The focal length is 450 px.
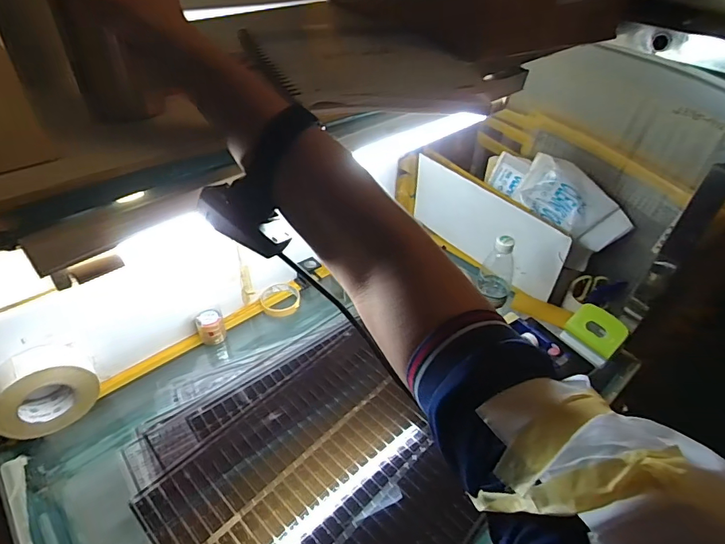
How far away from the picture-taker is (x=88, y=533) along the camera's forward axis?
2.987 ft

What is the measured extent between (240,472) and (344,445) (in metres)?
0.170

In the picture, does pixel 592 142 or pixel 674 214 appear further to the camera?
pixel 592 142

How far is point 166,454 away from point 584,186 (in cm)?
92.4

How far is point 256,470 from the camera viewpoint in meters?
0.714

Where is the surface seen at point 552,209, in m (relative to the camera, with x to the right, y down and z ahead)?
(0.395, -0.131, 0.928)

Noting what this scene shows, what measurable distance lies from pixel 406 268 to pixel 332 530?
53.7 centimetres

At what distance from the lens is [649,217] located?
0.864 meters

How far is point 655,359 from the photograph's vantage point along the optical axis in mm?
1028

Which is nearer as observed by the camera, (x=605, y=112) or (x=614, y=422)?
(x=614, y=422)

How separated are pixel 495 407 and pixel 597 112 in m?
0.869

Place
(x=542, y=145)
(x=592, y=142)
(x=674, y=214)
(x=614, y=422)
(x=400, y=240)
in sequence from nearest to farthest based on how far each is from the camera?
(x=614, y=422), (x=400, y=240), (x=674, y=214), (x=592, y=142), (x=542, y=145)

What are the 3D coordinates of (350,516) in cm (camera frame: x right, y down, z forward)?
(-1.9, 36.7, 67.0)

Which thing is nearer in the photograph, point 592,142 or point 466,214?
point 592,142

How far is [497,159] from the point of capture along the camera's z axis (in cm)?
109.6

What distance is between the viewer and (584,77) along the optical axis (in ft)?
2.936

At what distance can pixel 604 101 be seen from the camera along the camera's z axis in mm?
870

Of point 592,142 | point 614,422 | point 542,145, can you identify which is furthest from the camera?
point 542,145

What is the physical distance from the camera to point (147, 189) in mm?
352

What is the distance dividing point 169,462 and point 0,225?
54.7 cm

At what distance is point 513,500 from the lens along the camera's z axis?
0.212 meters

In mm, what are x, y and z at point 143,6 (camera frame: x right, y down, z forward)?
(-151, -184, 309)

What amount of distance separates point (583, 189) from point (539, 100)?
236mm
